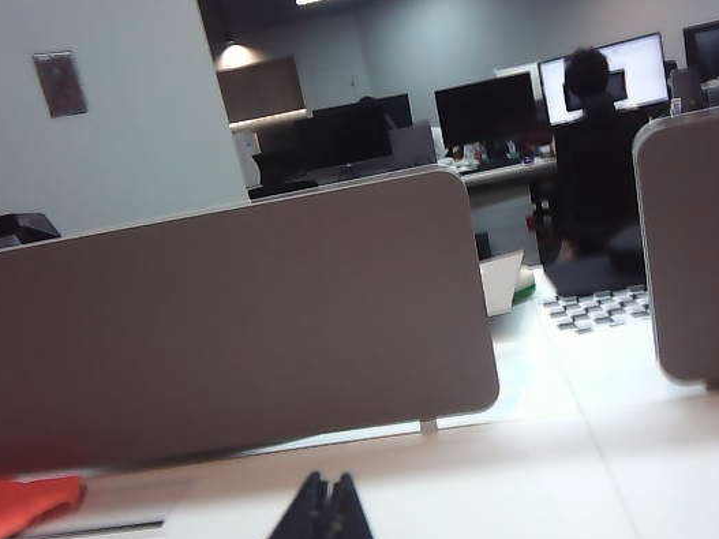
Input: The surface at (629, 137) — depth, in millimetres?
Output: 2948 mm
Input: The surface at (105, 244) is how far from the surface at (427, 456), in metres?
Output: 0.478 m
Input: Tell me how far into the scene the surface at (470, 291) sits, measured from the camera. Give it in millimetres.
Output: 752 mm
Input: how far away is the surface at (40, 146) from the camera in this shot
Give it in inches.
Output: 87.4 in
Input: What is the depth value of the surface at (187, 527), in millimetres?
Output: 735 mm
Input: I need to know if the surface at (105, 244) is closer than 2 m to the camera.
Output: yes
